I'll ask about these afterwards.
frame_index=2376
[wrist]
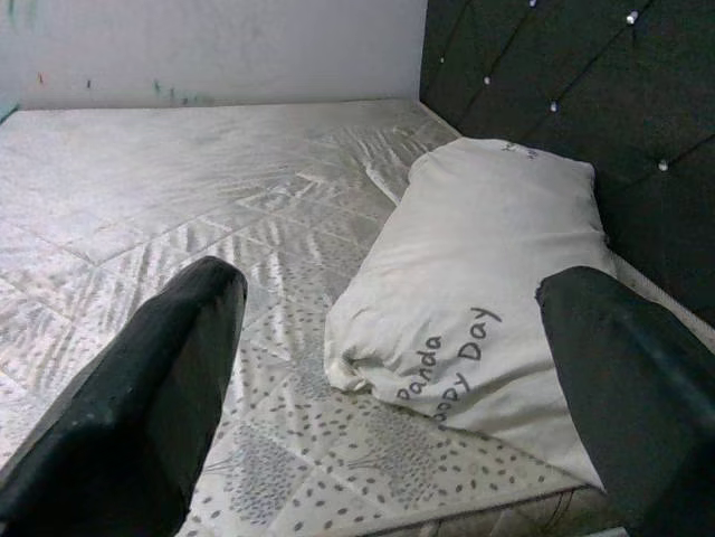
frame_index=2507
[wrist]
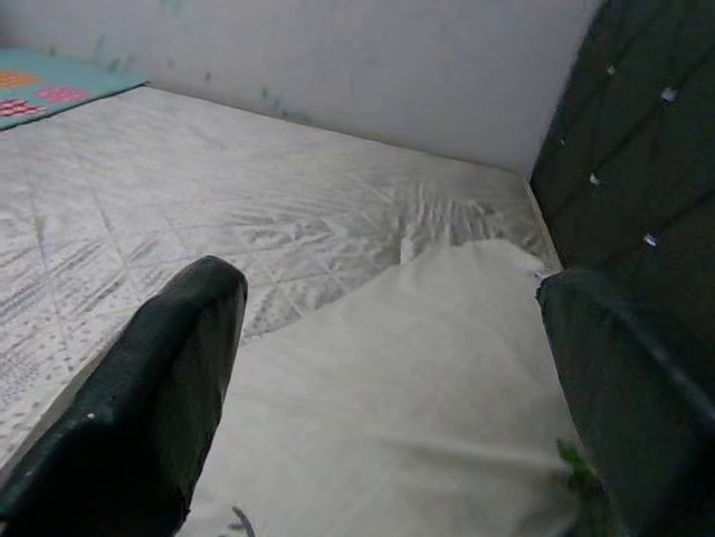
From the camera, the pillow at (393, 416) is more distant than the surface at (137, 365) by 288 millimeters.
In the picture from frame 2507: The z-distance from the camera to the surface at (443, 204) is 1032 millimeters.
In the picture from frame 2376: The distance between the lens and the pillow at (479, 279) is 511 millimeters.
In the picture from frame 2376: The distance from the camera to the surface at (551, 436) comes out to 467 millimeters.
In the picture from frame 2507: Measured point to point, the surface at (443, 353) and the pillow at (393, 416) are 82 millimeters apart.
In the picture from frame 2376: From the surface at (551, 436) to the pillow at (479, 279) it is 176 millimeters.
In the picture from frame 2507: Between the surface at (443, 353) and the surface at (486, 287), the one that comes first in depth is the surface at (443, 353).
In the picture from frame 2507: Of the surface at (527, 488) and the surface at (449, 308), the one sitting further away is the surface at (449, 308).
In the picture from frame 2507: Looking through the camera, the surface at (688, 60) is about 648 millimeters away.
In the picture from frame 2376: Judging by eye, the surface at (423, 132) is 1263 millimeters from the camera.
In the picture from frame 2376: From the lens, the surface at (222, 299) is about 87 millimeters away.
